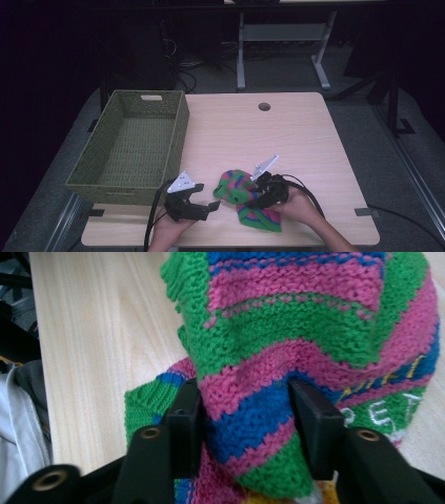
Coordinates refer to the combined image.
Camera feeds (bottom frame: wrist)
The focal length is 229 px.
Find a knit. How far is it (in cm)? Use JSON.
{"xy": [293, 357], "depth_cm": 8.9}
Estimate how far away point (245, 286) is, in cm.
7.8
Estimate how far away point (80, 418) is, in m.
0.138
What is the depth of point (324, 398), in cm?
7.8
